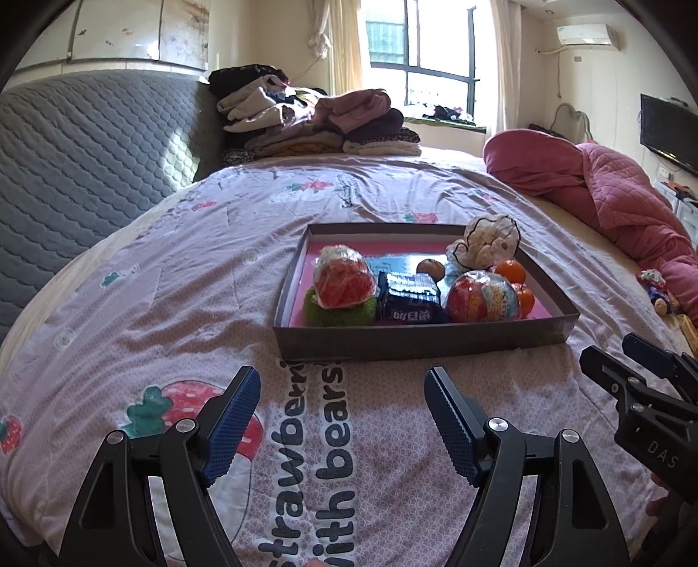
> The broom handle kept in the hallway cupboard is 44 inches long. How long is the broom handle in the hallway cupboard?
The broom handle is 44 inches long.
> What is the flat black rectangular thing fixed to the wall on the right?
A television
> Is the separation between the shallow brown tray at pixel 418,343 and the camera under 400 mm? Answer yes or no.
Yes.
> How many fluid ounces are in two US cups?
16 fluid ounces
> Distance from camera to point 160,139: does it exceed 450 mm? Answer yes or no.
Yes.
> Camera distance of the spot at pixel 480,297? Use mm. Leave out the unit.
207
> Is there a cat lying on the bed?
No, there is no cat on the bed.
> How far is the small brown nut at pixel 430,269 to the spot at pixel 480,297? Use mm. Leave out the unit.
80
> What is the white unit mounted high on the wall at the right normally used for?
Cooling or heating the room
